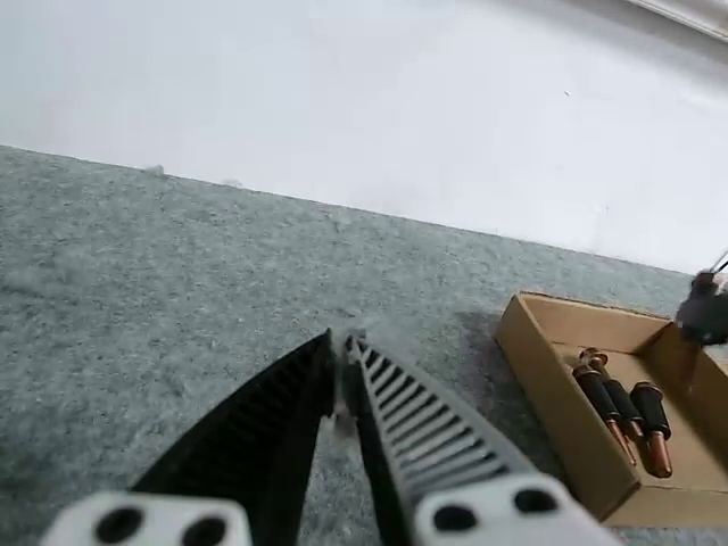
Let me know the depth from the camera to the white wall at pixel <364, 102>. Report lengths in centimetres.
About 43.0 cm.
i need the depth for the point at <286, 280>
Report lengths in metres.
Approximately 0.329 m.
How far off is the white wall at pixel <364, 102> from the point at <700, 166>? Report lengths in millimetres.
Roughly 353 mm.
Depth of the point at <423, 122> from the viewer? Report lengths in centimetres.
44.8 cm, roughly.
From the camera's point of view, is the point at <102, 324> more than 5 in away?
Yes
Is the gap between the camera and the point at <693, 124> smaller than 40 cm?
No
